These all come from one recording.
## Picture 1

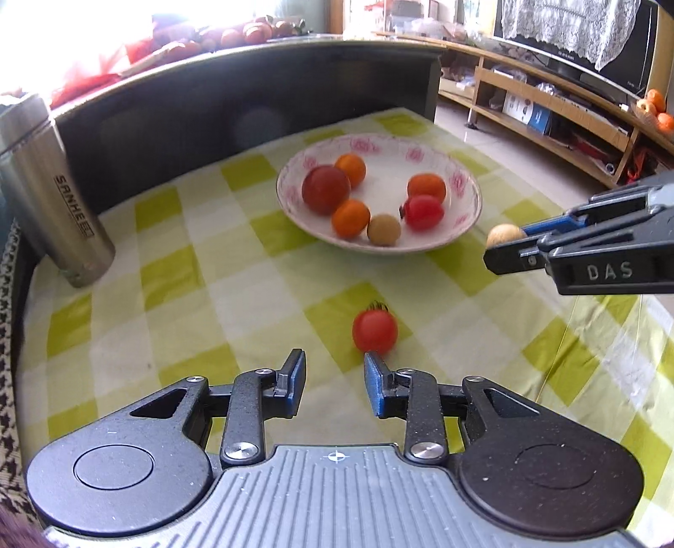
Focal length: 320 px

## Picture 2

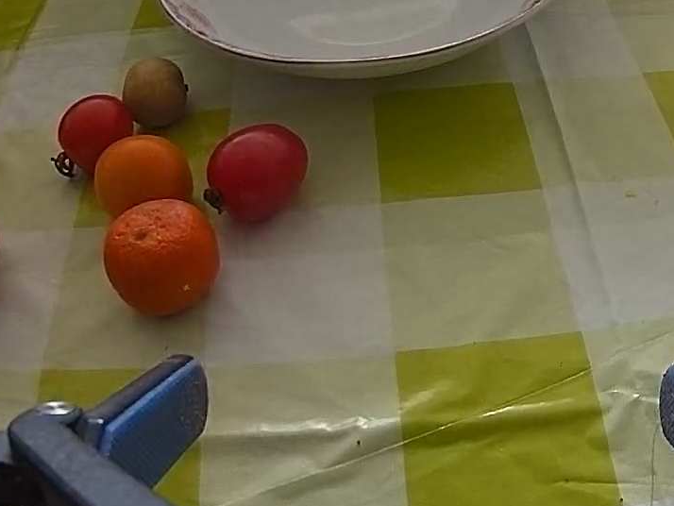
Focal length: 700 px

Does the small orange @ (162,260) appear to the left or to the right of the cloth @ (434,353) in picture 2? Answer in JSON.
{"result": "left"}

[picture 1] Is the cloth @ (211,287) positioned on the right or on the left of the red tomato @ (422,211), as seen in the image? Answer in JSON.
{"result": "left"}

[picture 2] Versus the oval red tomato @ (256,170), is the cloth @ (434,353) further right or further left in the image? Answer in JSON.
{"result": "right"}

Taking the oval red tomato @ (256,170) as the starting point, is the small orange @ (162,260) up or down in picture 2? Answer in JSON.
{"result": "down"}

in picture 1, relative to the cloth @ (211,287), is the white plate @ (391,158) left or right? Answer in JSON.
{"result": "right"}

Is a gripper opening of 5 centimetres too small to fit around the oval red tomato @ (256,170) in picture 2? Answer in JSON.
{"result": false}

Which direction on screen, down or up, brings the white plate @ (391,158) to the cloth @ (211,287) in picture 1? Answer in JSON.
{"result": "down"}

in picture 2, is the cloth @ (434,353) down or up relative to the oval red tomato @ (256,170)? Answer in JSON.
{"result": "down"}

